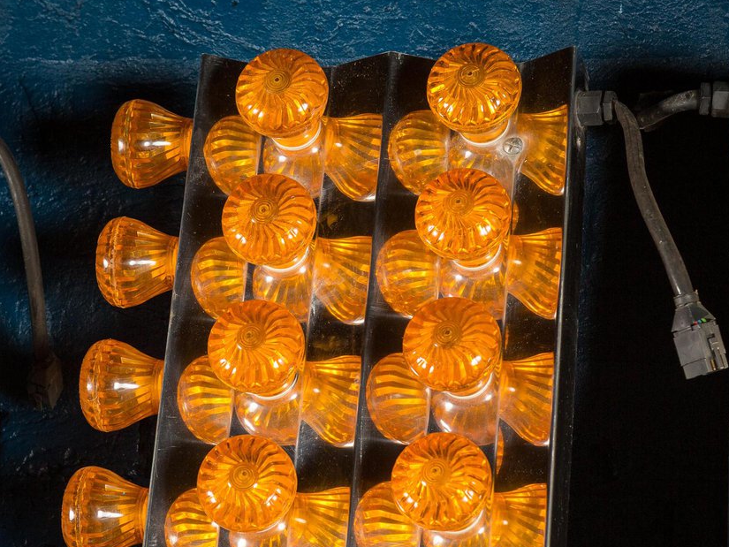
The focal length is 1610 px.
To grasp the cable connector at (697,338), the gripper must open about 29 millimeters.
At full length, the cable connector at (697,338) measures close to 52 millimeters.
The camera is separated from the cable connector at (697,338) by 1006 millimeters.
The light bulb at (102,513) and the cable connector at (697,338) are 397 millimeters apart.
